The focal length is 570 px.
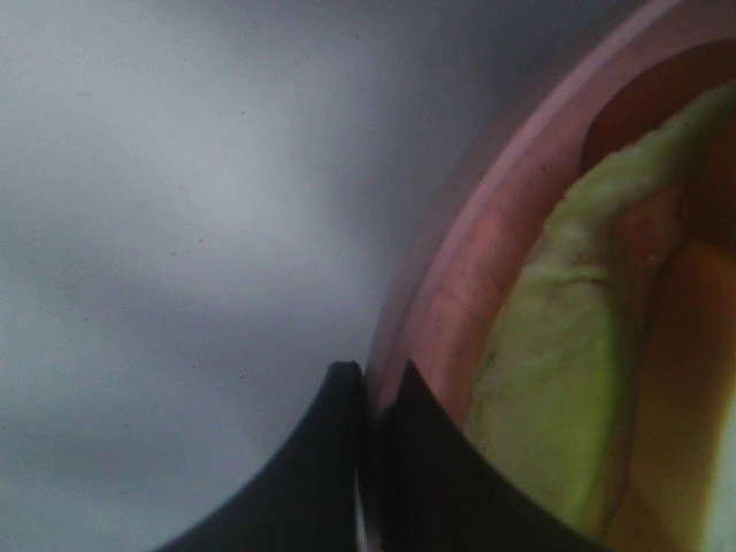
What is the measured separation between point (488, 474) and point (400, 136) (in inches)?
6.36

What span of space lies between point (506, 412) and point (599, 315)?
0.030 m

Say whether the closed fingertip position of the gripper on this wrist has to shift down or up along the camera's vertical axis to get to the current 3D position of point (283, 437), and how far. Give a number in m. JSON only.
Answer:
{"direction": "down", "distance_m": 0.046}

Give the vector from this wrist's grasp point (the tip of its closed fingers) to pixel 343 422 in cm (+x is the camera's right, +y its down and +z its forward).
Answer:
(-0.4, -0.5, -3.1)

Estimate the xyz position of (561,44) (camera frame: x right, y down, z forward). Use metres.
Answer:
(0.078, -0.084, 0.232)

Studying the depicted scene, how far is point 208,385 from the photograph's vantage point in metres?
0.222

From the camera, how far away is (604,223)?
0.126 meters

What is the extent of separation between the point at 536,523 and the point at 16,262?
179 millimetres

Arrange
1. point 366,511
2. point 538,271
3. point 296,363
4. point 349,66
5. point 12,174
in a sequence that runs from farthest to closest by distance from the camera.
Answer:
point 296,363 → point 349,66 → point 12,174 → point 538,271 → point 366,511

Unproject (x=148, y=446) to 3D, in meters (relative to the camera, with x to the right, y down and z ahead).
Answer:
(-0.083, 0.074, 0.221)

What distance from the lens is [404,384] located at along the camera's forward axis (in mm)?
103

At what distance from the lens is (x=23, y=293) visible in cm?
18.8

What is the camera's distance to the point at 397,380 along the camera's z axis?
10.5 centimetres

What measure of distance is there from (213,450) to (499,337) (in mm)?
152

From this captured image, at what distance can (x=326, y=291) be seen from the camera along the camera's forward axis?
229mm

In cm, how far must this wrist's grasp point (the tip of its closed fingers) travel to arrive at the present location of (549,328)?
4.3

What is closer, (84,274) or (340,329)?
(84,274)

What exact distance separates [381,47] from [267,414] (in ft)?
0.492

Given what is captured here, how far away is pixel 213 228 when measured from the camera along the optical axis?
205 millimetres

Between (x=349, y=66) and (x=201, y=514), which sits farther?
(x=201, y=514)

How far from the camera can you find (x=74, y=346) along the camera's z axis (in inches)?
7.82

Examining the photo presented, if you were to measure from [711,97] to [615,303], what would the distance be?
4.8 cm

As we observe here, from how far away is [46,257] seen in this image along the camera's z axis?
0.187m

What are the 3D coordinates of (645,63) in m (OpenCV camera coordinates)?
(0.057, -0.039, 0.118)

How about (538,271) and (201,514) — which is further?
(201,514)

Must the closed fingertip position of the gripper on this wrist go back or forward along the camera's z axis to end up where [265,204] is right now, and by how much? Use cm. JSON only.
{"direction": "forward", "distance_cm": 8.8}

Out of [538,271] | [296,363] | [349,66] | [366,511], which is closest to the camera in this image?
[366,511]
